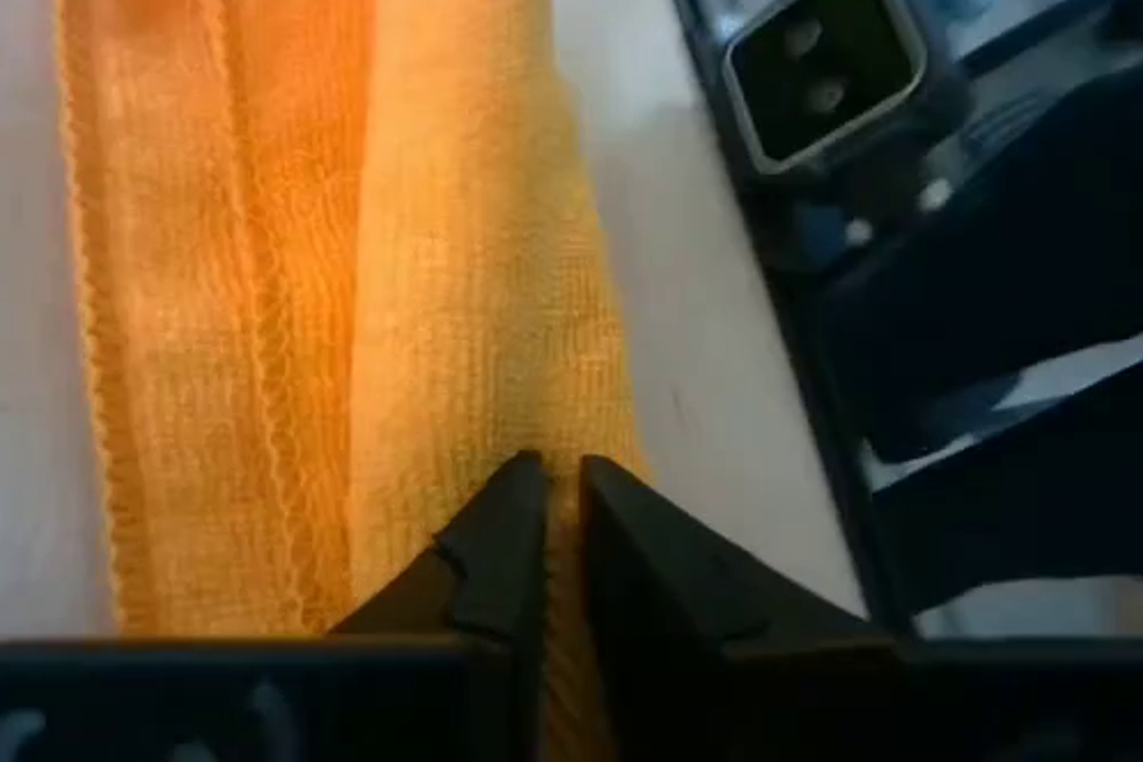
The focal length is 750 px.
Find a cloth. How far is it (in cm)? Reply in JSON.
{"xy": [352, 322], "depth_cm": 11.1}
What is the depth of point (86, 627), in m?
0.080
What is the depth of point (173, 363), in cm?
9.5
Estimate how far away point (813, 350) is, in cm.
18.9
